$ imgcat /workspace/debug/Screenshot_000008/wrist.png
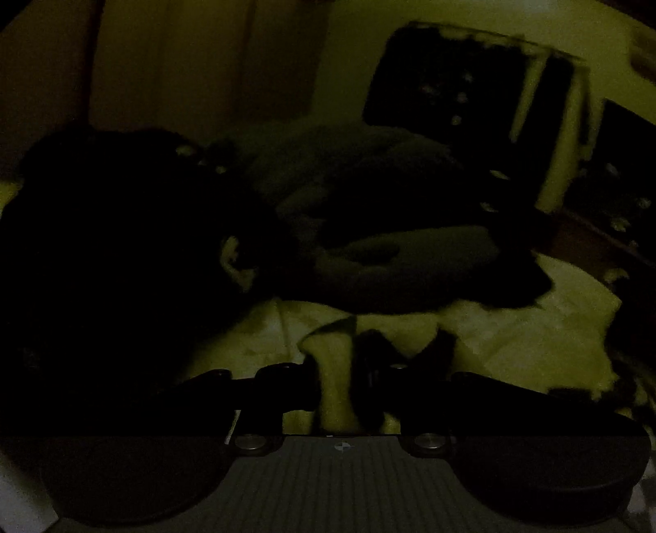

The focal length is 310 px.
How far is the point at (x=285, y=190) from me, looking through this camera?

36.6 cm.

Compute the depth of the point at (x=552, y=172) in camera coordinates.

117.1 cm.

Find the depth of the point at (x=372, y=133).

39.9 cm.

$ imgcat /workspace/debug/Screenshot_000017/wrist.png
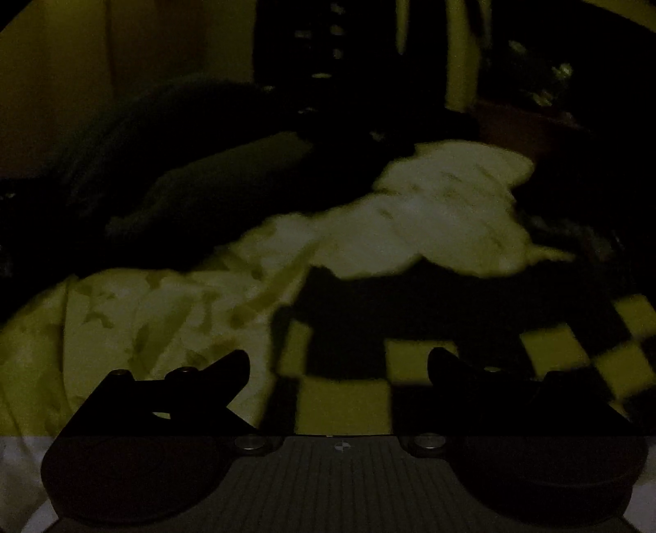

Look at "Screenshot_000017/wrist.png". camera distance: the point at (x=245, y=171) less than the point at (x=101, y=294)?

No.

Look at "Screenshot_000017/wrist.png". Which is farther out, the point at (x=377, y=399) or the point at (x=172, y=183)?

The point at (x=172, y=183).

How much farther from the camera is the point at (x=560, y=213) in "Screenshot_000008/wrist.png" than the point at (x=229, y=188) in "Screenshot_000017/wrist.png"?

87.1 cm.

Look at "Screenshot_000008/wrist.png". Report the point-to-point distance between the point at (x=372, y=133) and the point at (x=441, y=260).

20.1 cm.

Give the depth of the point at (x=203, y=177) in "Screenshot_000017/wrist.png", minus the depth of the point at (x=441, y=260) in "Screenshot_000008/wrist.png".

-6.2 cm.

